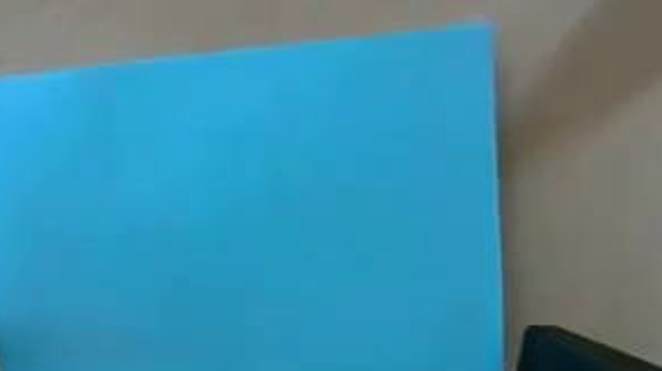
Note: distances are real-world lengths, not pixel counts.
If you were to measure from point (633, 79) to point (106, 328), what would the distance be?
0.277 feet

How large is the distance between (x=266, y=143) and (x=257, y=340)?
2.8cm

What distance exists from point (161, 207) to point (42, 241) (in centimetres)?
1.8

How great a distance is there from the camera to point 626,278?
0.399 ft

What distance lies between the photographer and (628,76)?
4.62 inches

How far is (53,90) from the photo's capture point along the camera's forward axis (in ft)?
0.323

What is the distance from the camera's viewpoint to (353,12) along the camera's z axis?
111mm

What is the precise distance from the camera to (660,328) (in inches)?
4.86

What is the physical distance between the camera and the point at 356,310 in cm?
10.7

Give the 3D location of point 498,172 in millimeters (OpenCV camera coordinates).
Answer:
(24, -2, 117)

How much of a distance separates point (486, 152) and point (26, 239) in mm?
65

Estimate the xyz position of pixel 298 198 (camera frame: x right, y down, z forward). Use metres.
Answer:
(-0.005, 0.002, 0.104)

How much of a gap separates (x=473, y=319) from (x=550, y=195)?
0.076 ft

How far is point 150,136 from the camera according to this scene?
0.100 m

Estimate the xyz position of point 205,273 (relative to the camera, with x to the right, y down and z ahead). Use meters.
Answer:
(-0.018, 0.013, 0.104)

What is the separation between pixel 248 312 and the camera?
0.105m

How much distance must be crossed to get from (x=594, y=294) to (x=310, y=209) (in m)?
0.048

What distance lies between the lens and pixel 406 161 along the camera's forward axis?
0.105 metres
